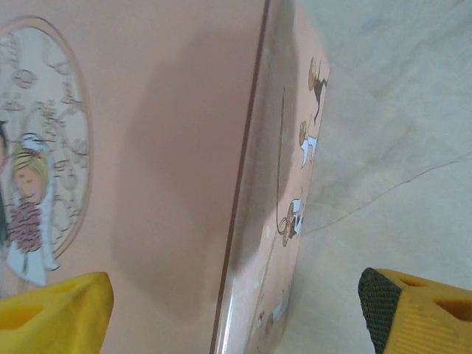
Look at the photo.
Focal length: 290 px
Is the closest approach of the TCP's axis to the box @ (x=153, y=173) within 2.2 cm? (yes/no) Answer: no
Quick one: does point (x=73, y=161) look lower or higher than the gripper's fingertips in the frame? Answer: higher
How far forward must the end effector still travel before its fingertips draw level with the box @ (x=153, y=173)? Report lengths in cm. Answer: about 2.3 cm
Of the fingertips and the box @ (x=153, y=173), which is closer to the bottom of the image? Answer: the fingertips
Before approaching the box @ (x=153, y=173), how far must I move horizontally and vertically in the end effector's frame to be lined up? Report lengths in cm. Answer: left by 2.9 cm; up by 2.9 cm
